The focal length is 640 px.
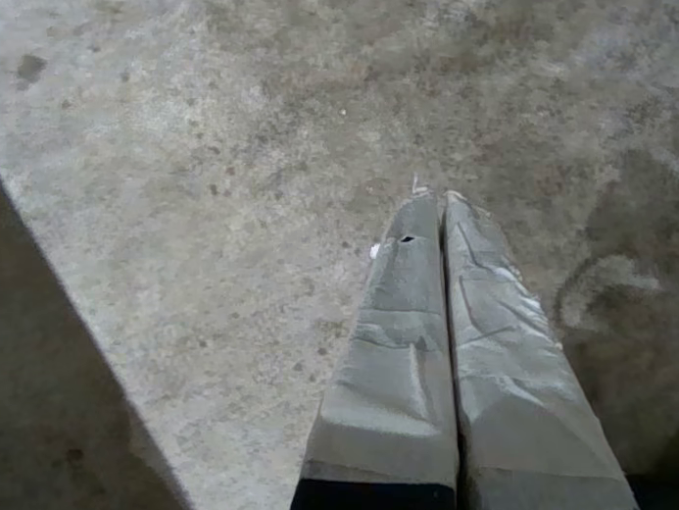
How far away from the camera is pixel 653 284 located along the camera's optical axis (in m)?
0.514

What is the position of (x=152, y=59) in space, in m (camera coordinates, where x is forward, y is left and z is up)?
(0.507, 0.147, 0.154)

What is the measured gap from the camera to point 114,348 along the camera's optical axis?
552 millimetres

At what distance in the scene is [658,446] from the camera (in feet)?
1.772

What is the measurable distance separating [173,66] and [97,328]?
0.227 metres

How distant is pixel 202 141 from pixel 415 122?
0.563ft

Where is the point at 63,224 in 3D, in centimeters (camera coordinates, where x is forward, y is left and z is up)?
(53.6, 22.7, 2.5)

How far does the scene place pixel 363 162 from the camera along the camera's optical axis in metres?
0.511

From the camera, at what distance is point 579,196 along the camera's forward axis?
1.655ft

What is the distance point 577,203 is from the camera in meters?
0.506

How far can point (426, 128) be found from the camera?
0.503 metres

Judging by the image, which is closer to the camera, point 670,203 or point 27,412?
point 670,203

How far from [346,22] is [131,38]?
169 mm

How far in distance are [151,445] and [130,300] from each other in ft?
0.429

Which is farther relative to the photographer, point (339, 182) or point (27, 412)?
point (27, 412)

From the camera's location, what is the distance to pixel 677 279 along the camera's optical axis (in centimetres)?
51.2

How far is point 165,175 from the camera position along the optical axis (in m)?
0.523

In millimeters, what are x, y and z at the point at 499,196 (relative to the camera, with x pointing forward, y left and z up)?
(510, -130, 47)

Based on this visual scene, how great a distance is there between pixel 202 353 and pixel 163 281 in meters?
0.069

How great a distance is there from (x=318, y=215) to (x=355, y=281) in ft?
0.207
